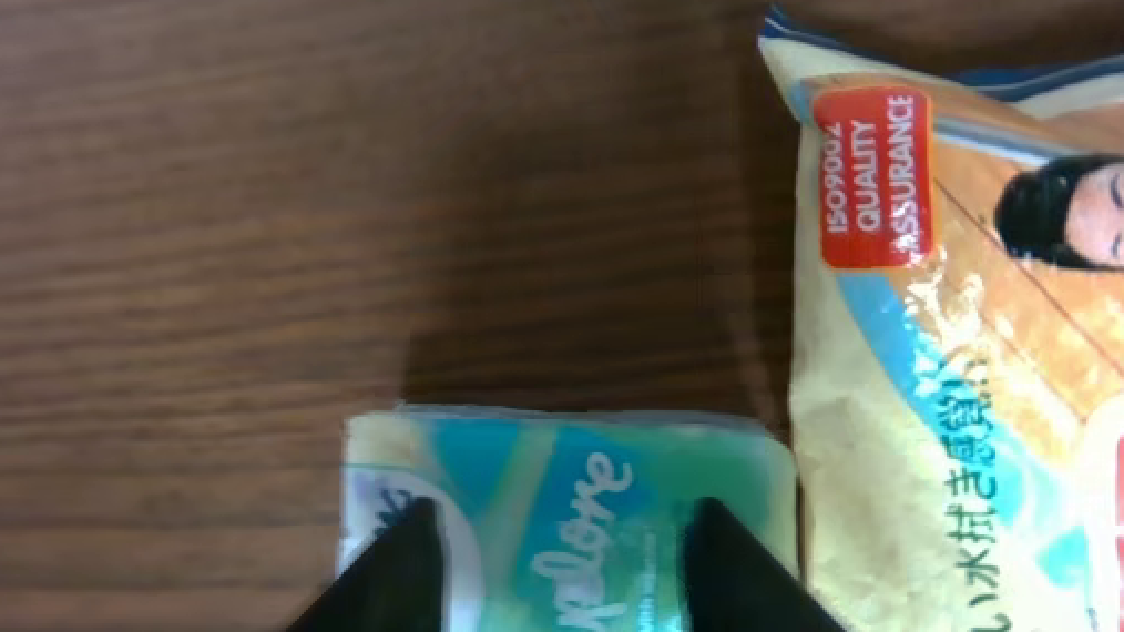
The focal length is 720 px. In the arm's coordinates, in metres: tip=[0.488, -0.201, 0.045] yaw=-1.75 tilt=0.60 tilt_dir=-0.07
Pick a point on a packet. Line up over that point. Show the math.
Packet: at (1027, 398)
Going straight down, the gripper lands at: (557, 520)
Error right in the image: about 0.070 m
Error up in the image: about 0.019 m
Image right, in the arm's axes = (cos(yaw), sin(yaw)) = (cos(-1.75), sin(-1.75)) = (-0.178, -0.984)
Image up, in the arm's axes = (-sin(yaw), cos(yaw)) = (0.984, -0.178)
Move = error right * image right + error up * image up = 0.070 * (-0.178, -0.984) + 0.019 * (0.984, -0.178) = (0.006, -0.072) m
Target = tip + move = (0.488, -0.201) + (0.006, -0.072) = (0.494, -0.273) m
Length of the move = sqrt(0.006^2 + (-0.072)^2) = 0.072 m
Lined up before moving (within 0.02 m)? 0.072 >= 0.02, so no
